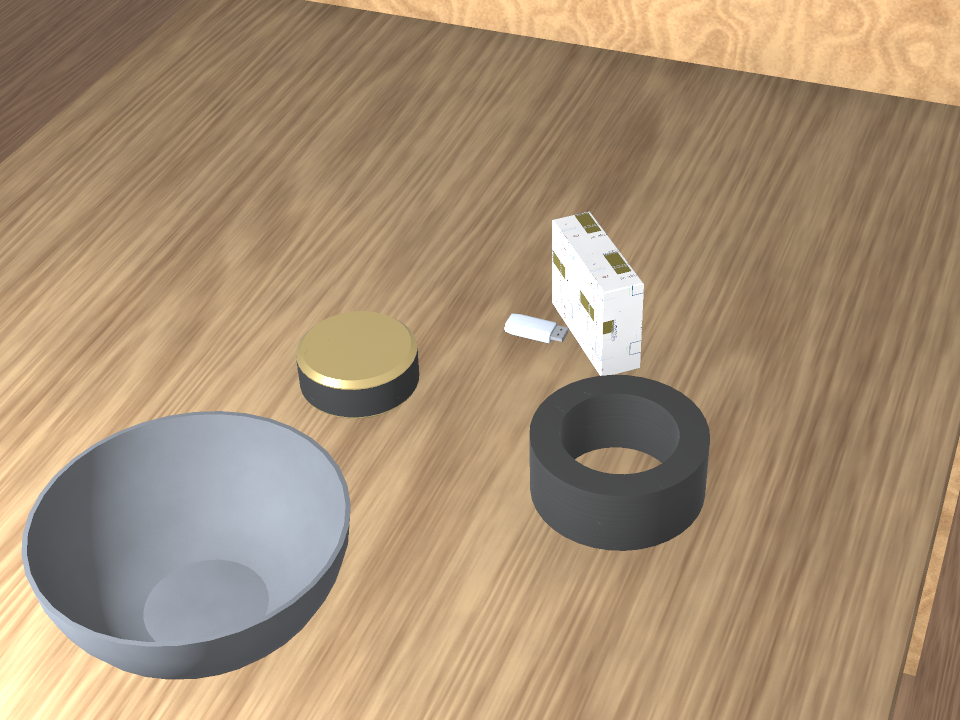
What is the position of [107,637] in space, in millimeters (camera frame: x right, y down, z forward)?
(-198, 148, 813)

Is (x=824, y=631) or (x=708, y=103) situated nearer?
(x=824, y=631)

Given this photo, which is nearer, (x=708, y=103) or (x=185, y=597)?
(x=185, y=597)

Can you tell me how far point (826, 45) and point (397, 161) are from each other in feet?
1.319

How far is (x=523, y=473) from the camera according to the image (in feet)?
3.325

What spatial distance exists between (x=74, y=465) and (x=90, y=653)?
0.424 feet

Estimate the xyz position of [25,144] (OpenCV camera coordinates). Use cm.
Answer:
(-40.4, -19.1, 135.7)

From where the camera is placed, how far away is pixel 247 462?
0.962m

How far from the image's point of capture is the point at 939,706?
178.6 centimetres

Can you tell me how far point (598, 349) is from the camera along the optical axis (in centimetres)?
107.7

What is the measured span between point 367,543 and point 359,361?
0.472ft

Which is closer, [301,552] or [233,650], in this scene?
[233,650]

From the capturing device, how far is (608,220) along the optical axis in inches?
48.74

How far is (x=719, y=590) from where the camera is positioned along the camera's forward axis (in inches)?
36.59

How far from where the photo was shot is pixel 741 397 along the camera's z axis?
41.96 inches

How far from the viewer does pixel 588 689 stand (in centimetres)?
87.5

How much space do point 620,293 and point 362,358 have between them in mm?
183
